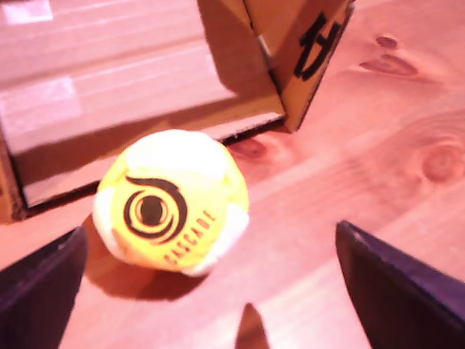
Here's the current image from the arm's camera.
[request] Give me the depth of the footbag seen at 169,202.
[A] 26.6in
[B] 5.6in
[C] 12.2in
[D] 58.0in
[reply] [B] 5.6in
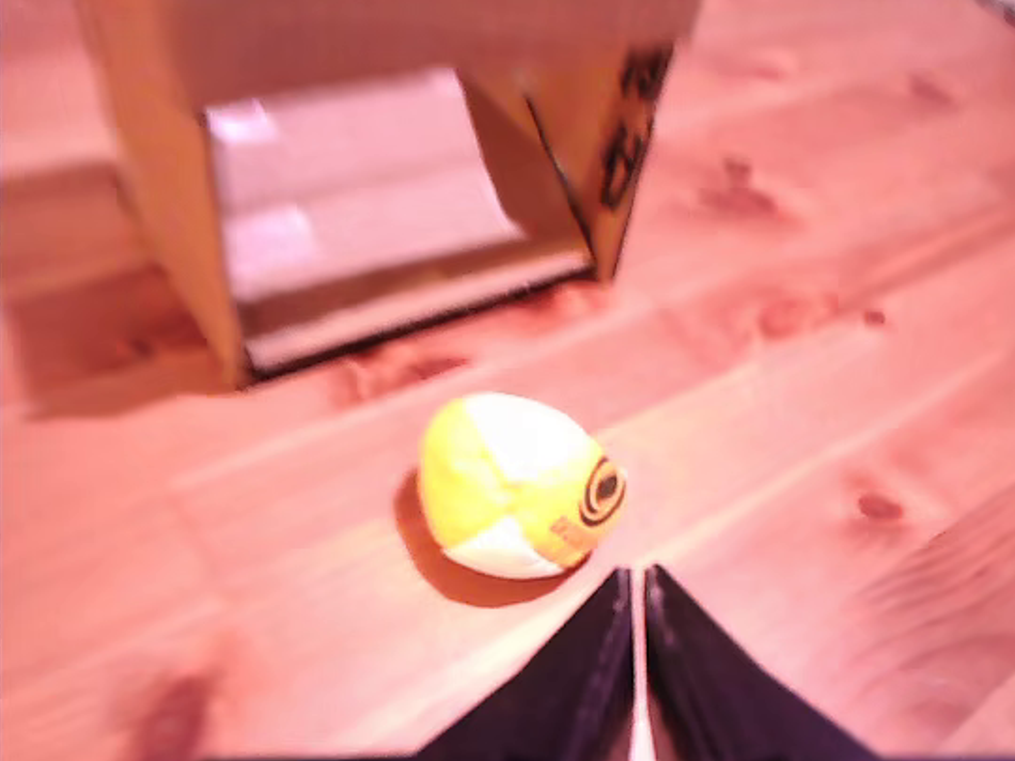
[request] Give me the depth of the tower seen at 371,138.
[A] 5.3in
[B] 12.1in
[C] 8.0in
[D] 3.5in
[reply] [B] 12.1in
